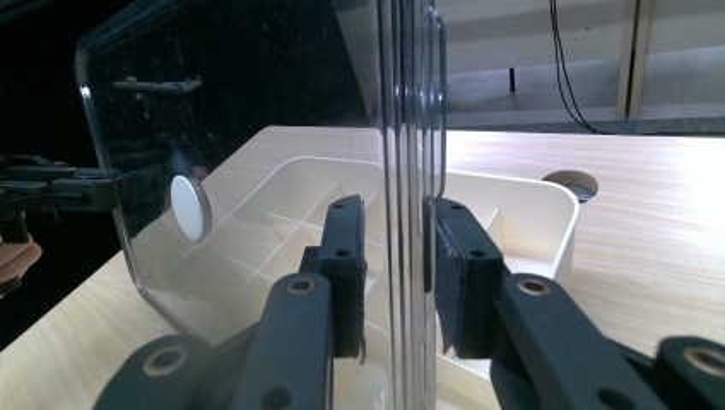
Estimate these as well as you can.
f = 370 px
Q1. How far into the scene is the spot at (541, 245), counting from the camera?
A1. About 28.4 cm.

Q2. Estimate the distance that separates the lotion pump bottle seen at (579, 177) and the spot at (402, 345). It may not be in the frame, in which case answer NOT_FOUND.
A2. NOT_FOUND

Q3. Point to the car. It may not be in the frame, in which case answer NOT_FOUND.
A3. NOT_FOUND

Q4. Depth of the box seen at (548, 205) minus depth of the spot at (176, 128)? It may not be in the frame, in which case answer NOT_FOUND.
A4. About 4.3 cm.

